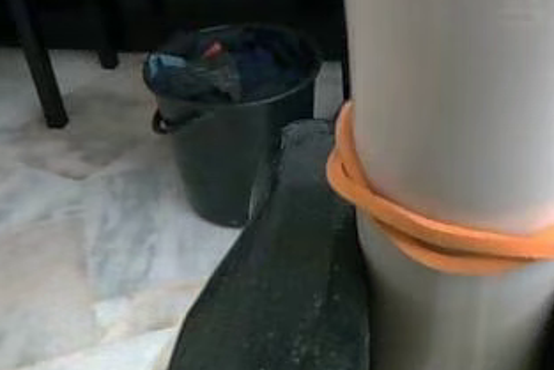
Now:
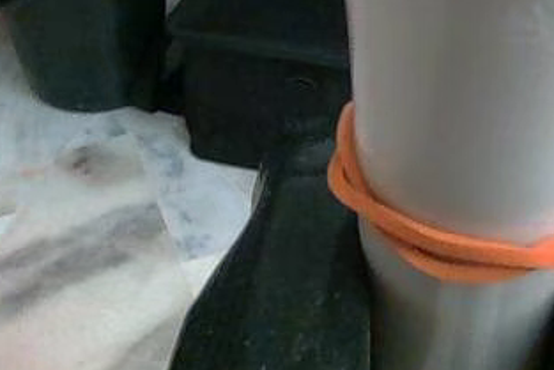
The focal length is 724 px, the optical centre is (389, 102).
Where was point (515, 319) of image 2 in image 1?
on the gripper
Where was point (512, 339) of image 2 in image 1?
on the gripper
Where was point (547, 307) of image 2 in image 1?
on the gripper
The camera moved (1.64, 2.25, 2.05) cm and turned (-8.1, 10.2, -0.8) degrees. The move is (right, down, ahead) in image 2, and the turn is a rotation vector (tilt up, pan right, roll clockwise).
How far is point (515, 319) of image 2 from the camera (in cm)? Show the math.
In image 1: it moves with the camera, so can't triangulate
Depth by eye ≈ 6.6 cm
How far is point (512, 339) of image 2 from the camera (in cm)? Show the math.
In image 1: it moves with the camera, so can't triangulate
Depth by eye ≈ 6.8 cm
